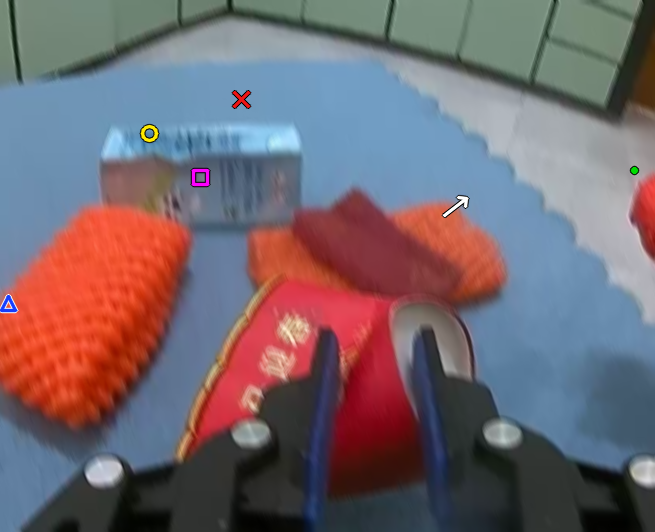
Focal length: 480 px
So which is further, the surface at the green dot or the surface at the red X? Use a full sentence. As for the surface at the green dot and the surface at the red X, the farther away is the surface at the green dot.
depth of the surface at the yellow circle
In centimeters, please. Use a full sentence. From the look of it, the surface at the yellow circle is 25.5 cm from the camera.
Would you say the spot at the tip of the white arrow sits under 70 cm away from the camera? Yep.
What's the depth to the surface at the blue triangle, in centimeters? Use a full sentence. From the viewpoint of this photo, the surface at the blue triangle is 16.8 cm away.
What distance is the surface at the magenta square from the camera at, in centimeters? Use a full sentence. From the viewpoint of this photo, the surface at the magenta square is 26.2 cm away.
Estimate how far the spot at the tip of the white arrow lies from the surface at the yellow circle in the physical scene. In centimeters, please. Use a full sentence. The vector from the surface at the yellow circle to the spot at the tip of the white arrow has a length of 20.6 cm.
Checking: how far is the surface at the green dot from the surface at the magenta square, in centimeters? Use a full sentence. The segment joining the surface at the green dot and the surface at the magenta square has a length of 181.9 cm.
